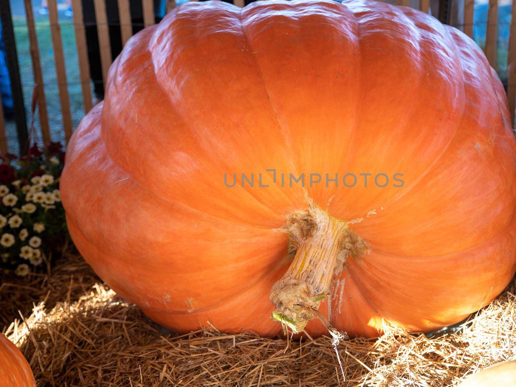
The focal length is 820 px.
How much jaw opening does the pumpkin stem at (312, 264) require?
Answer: 12 cm
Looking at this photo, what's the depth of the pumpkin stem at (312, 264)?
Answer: 183 cm
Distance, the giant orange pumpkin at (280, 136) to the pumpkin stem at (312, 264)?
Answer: 29 cm
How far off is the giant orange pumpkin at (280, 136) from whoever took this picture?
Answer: 183 cm
